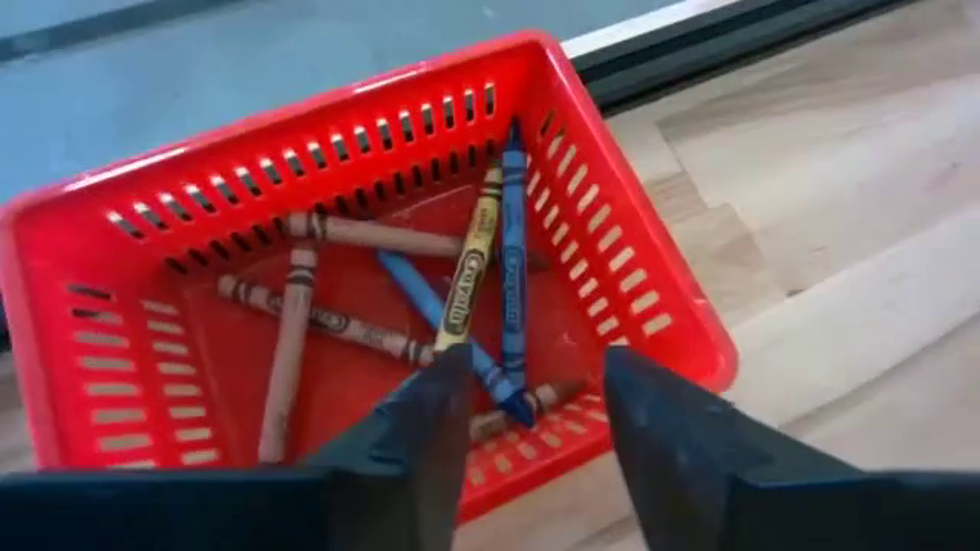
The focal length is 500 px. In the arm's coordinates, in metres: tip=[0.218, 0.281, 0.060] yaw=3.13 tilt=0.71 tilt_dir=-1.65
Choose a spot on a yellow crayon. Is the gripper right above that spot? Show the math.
Yellow crayon: at (478, 244)
Going straight down, the gripper lands at: (517, 397)
Gap right in the picture ≈ -0.014 m
Gap up in the picture ≈ 0.048 m
Picture right, in the arm's axes = (cos(yaw), sin(yaw)) = (cos(3.13), sin(3.13)) = (-1.000, 0.012)
Picture up, in the arm's axes = (-sin(yaw), cos(yaw)) = (-0.012, -1.000)
Move = gap right × picture right + gap up × picture up = -0.014 × (-1.000, 0.012) + 0.048 × (-0.012, -1.000) = (0.013, -0.048) m
Target = tip + move = (0.218, 0.281) + (0.013, -0.048) = (0.231, 0.233) m
Length of the move = √(0.013² + (-0.048)²) = 0.050 m
Lined up (within 0.02 m)? 0.050 ≥ 0.02, so no
